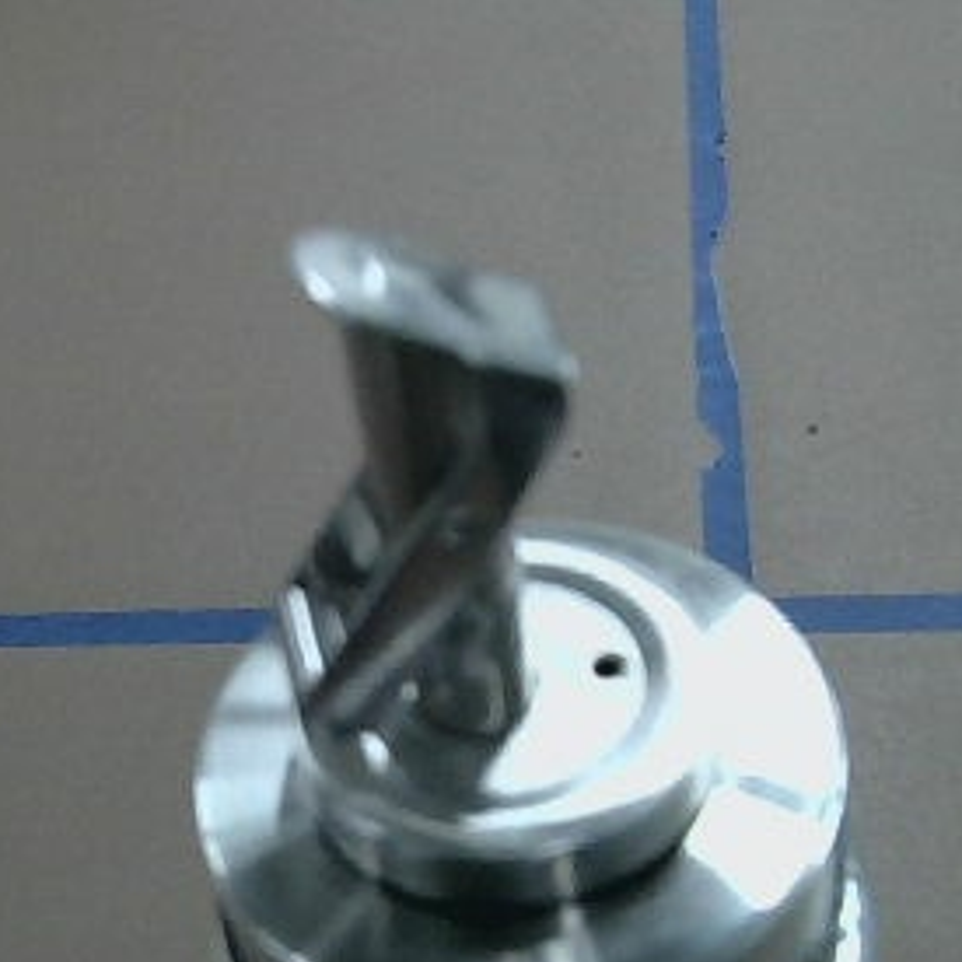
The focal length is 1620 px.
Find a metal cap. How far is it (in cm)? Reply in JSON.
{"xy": [529, 855], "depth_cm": 11.5}
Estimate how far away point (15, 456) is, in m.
0.411
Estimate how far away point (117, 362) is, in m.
0.429
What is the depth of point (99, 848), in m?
0.332
